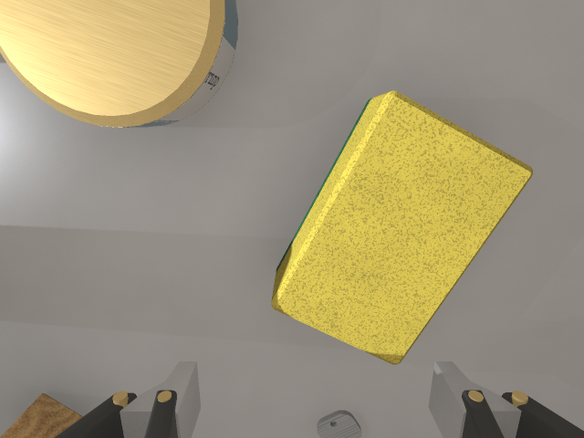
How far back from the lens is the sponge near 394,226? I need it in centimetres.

13.2

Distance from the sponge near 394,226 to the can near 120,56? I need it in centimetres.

11.5

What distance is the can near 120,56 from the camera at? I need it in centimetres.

12.0

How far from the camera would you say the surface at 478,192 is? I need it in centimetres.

12.8

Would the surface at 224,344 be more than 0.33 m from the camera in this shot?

No

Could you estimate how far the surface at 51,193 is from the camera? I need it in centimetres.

16.9

